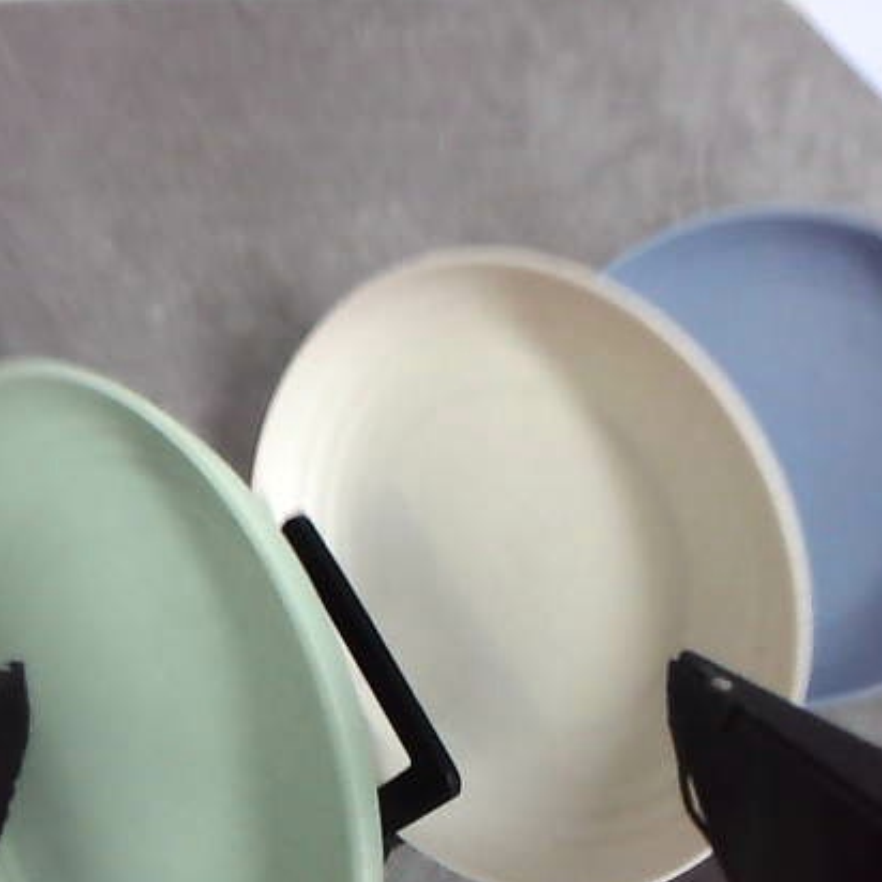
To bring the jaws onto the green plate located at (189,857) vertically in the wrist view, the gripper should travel 9.5 centimetres down.
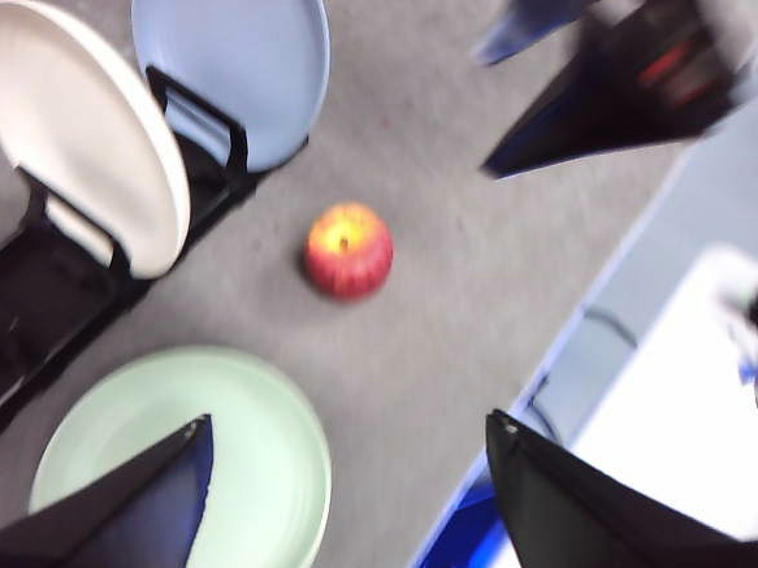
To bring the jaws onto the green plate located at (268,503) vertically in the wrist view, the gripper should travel 20.3 centimetres down.
